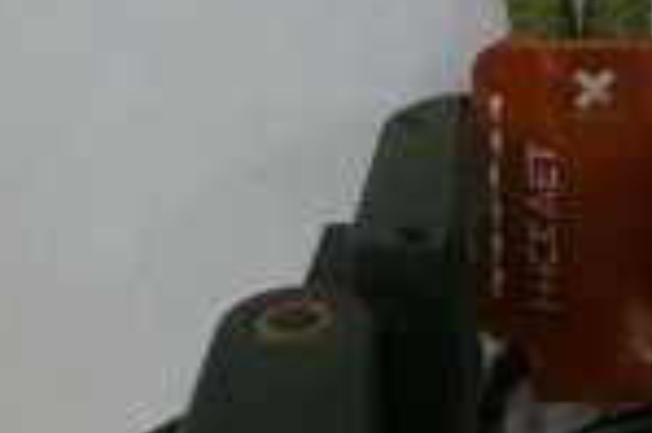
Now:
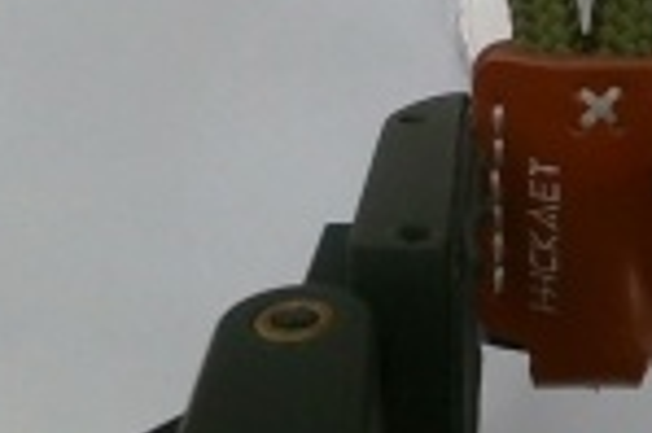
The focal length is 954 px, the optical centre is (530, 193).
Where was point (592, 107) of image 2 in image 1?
moved
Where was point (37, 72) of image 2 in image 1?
out of view
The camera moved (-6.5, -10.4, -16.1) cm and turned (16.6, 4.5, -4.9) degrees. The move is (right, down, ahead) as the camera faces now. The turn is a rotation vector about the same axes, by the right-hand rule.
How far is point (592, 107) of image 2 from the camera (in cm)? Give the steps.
Match in image 1: it moved, so can't triangulate
Depth by eye ≈ 9.8 cm
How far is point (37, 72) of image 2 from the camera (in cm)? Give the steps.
Match in image 1: out of view, so can't triangulate
Depth by eye ≈ 26.6 cm
